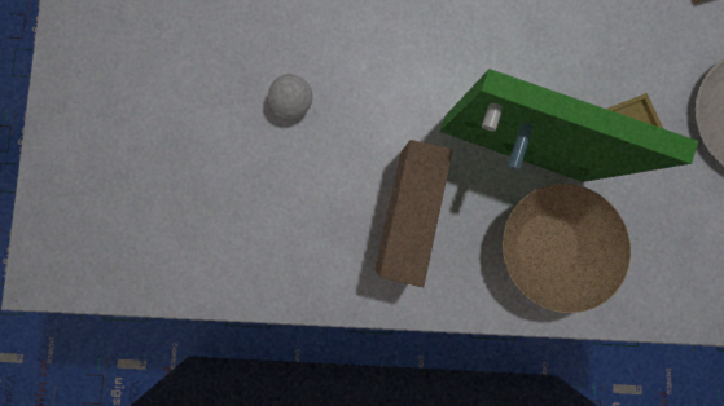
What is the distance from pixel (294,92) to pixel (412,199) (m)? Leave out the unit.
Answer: 0.20
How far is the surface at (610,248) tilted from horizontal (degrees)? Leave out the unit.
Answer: 56
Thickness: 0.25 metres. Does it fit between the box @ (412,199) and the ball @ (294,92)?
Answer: No
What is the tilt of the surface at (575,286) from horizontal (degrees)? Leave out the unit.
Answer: 51
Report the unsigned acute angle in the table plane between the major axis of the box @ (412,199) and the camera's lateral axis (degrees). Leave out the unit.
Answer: 77
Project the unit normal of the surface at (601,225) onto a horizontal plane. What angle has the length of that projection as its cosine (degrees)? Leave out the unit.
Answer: 36
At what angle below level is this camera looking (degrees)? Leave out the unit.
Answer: 87
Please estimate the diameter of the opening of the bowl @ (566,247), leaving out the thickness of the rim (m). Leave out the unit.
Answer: 0.15
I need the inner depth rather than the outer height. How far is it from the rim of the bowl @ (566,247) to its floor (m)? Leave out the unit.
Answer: 0.05
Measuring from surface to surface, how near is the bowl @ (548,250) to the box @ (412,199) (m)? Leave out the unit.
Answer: 0.09
